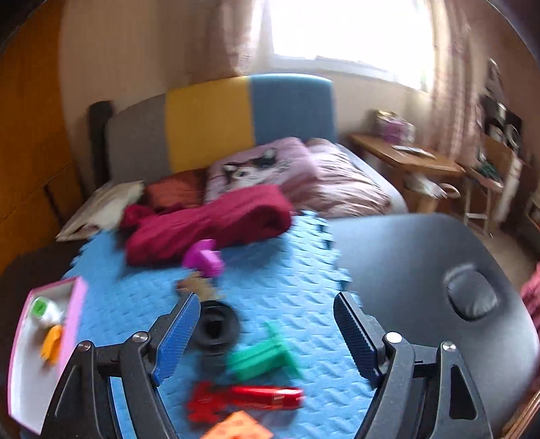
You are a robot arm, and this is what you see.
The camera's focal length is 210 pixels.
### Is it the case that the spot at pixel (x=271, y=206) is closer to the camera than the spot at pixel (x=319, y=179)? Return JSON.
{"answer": true}

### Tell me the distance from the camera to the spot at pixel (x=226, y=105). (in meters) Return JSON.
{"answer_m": 0.808}

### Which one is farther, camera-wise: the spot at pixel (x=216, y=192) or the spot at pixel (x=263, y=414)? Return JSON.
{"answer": "spot at pixel (x=216, y=192)"}

